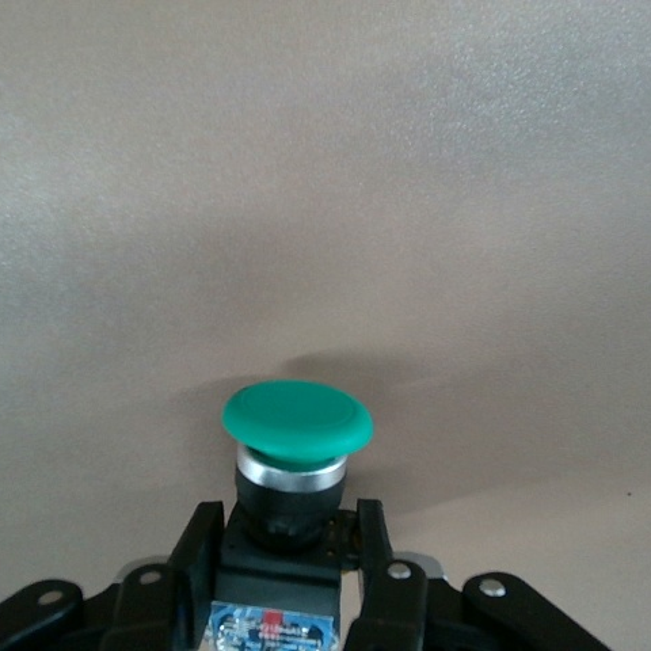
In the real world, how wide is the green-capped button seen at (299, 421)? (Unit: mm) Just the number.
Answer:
38
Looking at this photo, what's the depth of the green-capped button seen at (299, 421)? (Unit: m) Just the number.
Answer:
0.132
